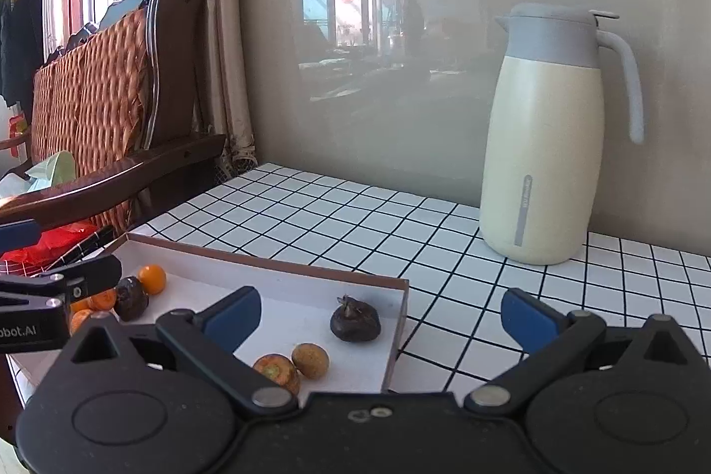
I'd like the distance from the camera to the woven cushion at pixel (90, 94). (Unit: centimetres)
About 69.9 cm.
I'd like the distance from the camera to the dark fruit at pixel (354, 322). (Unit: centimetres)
About 29.0 cm.
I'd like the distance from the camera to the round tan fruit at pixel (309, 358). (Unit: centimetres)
About 25.3 cm.
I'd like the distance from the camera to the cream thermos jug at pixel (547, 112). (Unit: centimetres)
About 32.3 cm.
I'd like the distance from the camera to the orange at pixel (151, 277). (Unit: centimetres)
About 32.8 cm.
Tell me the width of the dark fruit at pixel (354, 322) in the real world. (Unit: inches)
That'd be about 1.6 in.
